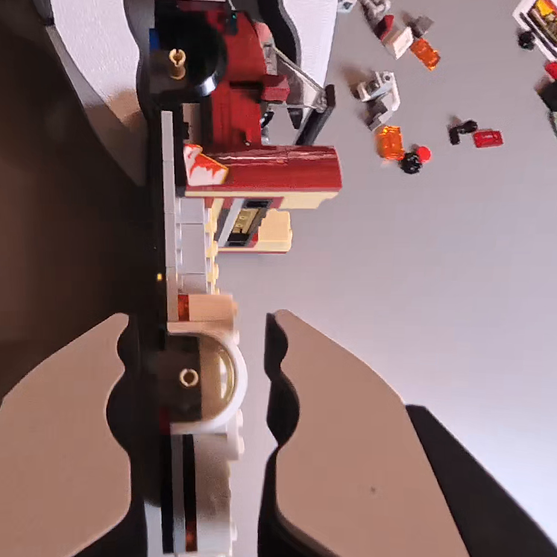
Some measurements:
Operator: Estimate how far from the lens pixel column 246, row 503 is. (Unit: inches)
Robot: Somewhere near 7.7 in.
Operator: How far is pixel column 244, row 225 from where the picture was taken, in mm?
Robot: The depth is 185 mm.
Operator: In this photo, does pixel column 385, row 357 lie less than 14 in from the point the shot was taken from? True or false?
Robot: true
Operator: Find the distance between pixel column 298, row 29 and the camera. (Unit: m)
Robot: Looks like 0.177 m.
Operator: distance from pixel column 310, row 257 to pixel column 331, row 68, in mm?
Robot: Estimated: 100 mm.
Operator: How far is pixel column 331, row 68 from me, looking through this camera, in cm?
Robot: Close to 27.0 cm.
